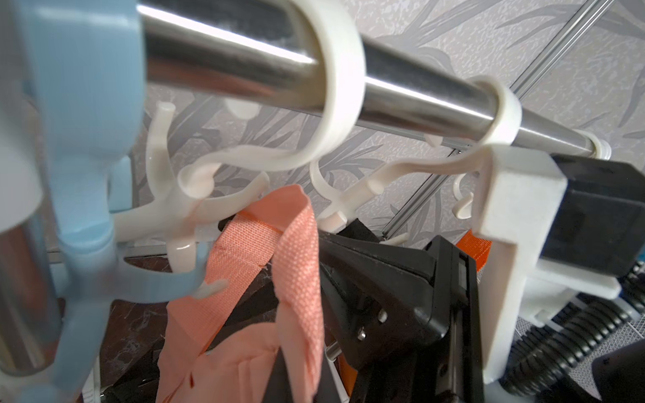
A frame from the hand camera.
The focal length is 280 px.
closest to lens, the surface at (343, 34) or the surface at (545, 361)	the surface at (343, 34)
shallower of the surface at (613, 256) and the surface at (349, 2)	the surface at (613, 256)
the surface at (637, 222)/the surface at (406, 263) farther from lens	the surface at (406, 263)
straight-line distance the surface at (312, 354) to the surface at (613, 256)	10.6 centimeters
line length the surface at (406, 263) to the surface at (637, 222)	8.7 centimeters
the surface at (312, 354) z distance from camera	7.4 centimeters
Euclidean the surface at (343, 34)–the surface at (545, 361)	13.8 centimeters
